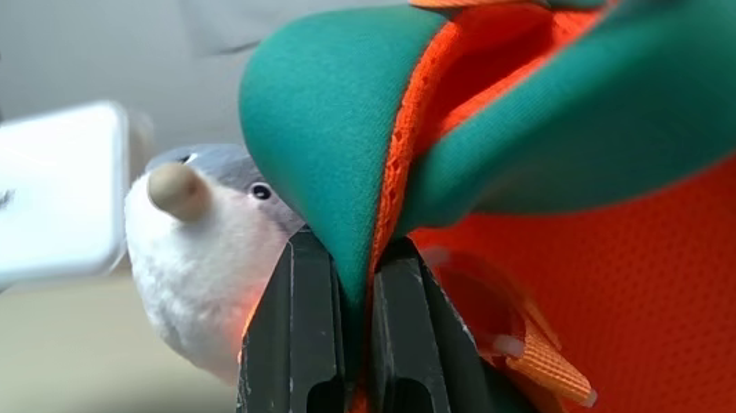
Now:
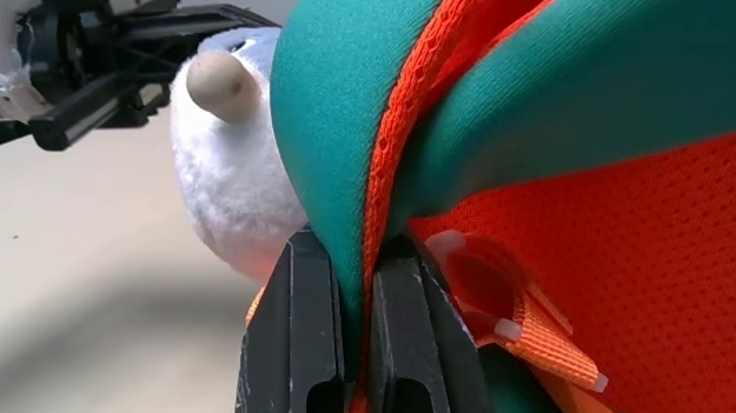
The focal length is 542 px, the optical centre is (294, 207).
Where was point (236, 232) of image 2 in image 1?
moved
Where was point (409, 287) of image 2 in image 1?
on the gripper
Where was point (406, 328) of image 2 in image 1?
on the gripper
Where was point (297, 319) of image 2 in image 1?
on the gripper
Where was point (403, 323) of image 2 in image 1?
on the gripper
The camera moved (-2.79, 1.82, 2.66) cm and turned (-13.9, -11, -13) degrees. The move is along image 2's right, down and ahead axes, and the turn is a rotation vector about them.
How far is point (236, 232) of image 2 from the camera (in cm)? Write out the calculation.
Match in image 1: it moved, so can't triangulate
Depth ≈ 14.9 cm
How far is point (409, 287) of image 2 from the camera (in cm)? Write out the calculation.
Match in image 1: it moves with the camera, so can't triangulate
Depth ≈ 9.5 cm
